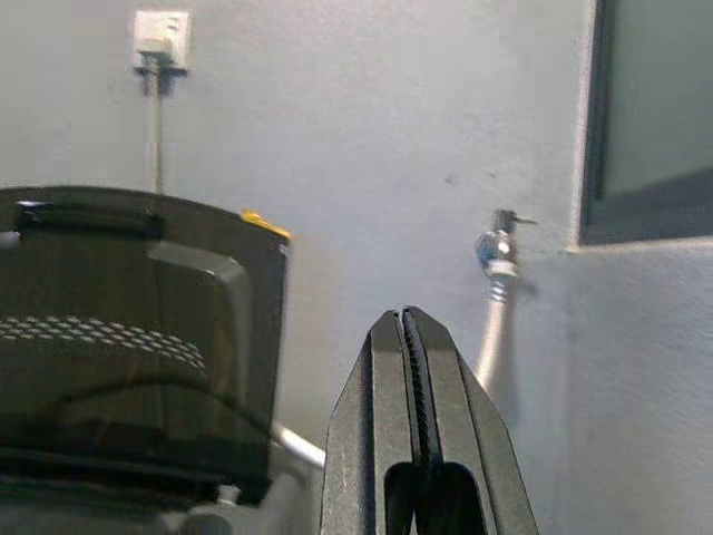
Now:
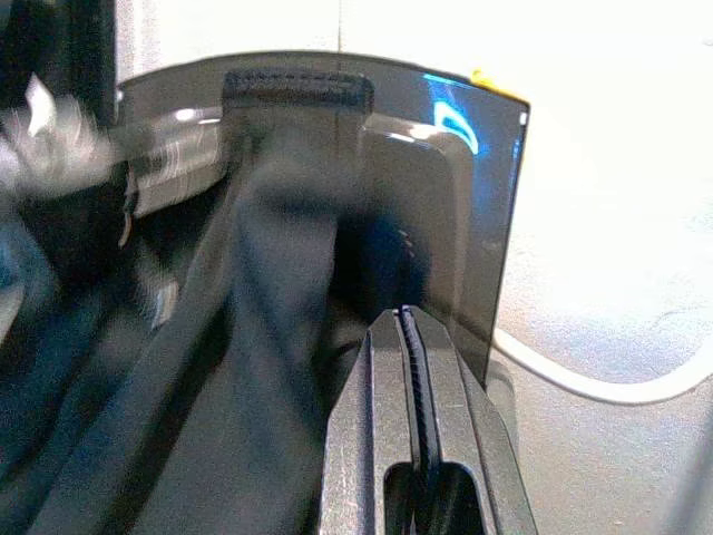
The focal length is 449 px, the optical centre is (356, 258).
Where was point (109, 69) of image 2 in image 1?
out of view
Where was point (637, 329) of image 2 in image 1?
hidden
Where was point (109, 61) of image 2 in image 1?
out of view
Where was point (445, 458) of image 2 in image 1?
on the gripper
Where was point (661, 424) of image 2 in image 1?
hidden
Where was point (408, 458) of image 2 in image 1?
on the gripper
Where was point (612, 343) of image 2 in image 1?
hidden
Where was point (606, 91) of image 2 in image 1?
[381, 214]
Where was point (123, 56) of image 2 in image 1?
out of view
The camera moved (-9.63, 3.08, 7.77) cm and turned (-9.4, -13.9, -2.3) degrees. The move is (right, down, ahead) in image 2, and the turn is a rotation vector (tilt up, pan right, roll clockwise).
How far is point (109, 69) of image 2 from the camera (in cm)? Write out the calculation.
In image 1: out of view, so can't triangulate
Estimated depth ≈ 65.5 cm
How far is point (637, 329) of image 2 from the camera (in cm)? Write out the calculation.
In image 1: hidden, so can't triangulate
Estimated depth ≈ 52.7 cm
